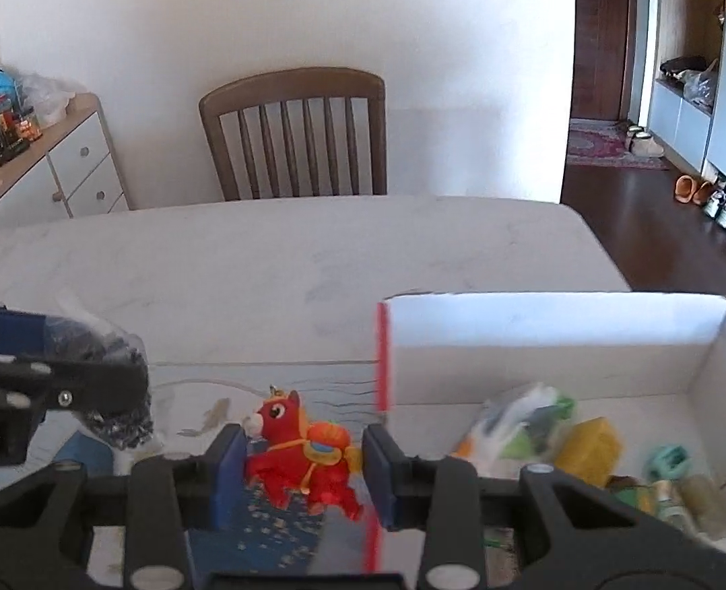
Prompt: Give me the range from the camera to pixel (508, 192). Tell me briefly.
Response: It's 1393 mm away.

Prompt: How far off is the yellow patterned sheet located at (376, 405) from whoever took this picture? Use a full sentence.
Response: No yellow patterned sheet in view, so I can't say.

Prompt: Point to a red toy horse, then give the depth in mm.
Response: (298, 455), 132 mm

Prompt: quick q: the white marble table located at (250, 263) under 300 mm from the cam?
Response: No

